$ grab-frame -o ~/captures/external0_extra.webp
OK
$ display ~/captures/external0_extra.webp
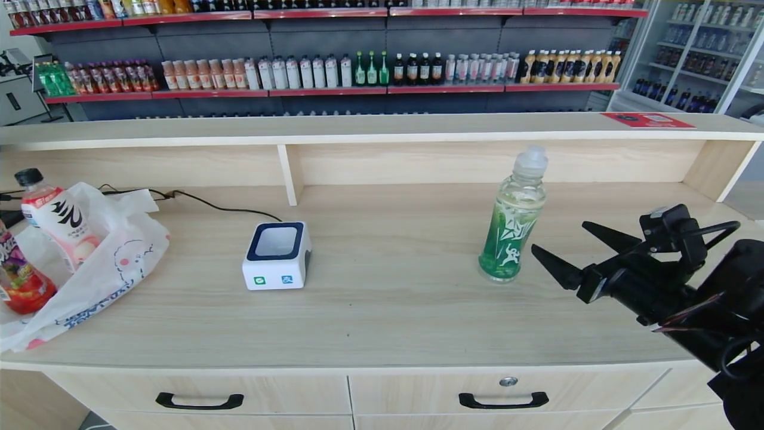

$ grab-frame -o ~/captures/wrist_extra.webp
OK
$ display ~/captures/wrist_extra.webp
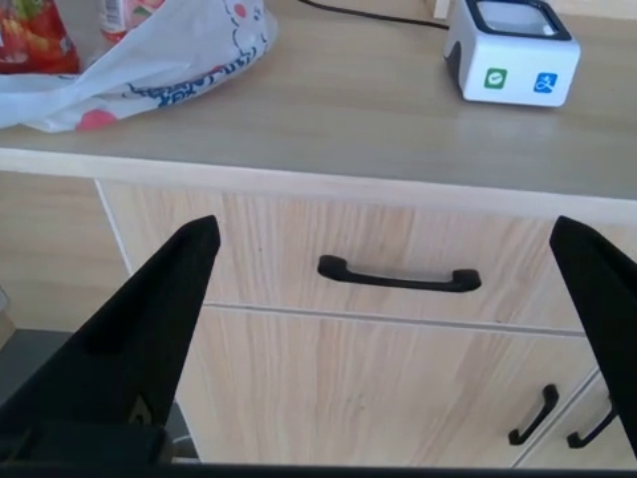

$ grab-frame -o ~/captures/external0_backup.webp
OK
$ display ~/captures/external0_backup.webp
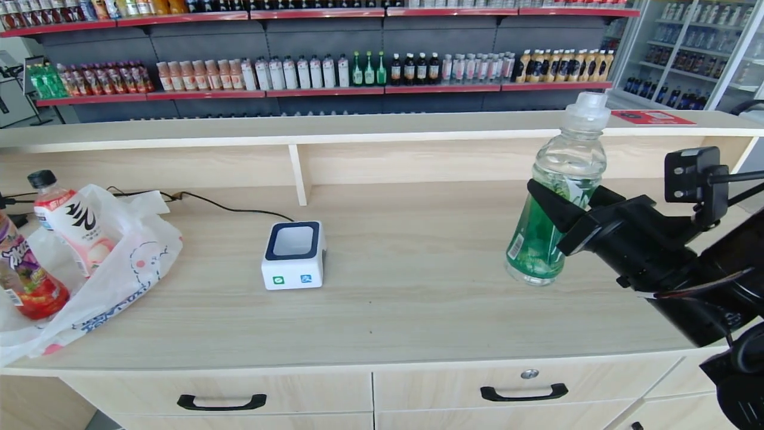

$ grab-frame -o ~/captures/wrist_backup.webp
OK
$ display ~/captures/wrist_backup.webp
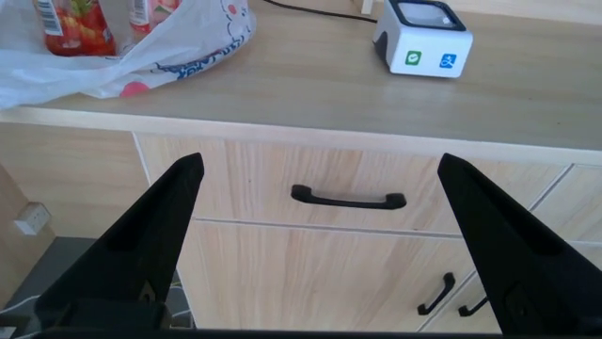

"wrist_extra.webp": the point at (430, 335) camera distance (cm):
40
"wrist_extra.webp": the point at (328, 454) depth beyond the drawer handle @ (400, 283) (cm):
26
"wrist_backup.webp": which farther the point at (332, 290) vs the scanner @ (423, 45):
point at (332, 290)
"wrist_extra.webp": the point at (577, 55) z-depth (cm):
36
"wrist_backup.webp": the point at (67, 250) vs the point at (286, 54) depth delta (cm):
72
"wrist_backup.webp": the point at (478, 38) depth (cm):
55
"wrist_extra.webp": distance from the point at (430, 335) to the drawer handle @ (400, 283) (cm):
10
